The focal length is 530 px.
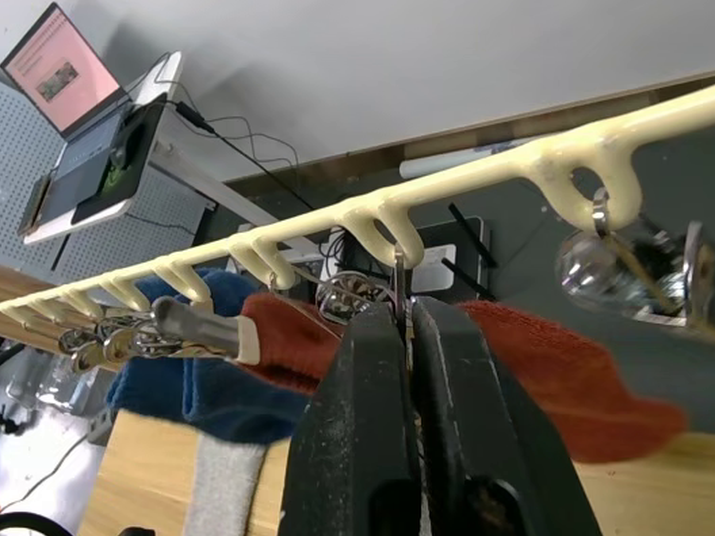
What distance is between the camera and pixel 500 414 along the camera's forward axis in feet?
0.217

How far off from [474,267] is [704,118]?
38.56 inches

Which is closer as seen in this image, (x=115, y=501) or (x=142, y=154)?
(x=115, y=501)

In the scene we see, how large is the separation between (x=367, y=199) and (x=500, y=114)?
1.118m

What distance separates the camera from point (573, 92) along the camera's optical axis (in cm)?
103.1

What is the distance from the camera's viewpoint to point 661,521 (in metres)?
0.251

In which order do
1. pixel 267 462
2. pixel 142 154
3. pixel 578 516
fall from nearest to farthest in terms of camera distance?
pixel 578 516 < pixel 267 462 < pixel 142 154

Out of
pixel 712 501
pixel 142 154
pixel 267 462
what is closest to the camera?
pixel 712 501

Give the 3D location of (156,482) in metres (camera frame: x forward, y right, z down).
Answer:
(0.507, -0.195, 0.207)

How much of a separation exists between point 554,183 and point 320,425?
0.195 ft

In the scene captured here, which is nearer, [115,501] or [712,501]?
[712,501]

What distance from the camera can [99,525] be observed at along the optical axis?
21.27 inches

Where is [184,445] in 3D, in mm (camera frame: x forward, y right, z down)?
(500, -164, 169)

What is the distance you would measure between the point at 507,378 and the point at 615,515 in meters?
0.243

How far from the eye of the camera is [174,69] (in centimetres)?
105.8

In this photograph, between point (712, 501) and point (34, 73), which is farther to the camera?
point (34, 73)

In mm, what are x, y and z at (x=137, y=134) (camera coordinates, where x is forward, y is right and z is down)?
(1044, -442, -268)

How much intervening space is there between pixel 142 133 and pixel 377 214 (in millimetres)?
1048

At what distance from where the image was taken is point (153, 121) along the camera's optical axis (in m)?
1.020

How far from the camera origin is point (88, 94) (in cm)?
119.2

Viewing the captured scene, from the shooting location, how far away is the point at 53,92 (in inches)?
48.89

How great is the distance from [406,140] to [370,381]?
4.165 feet

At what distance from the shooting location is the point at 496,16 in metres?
0.910
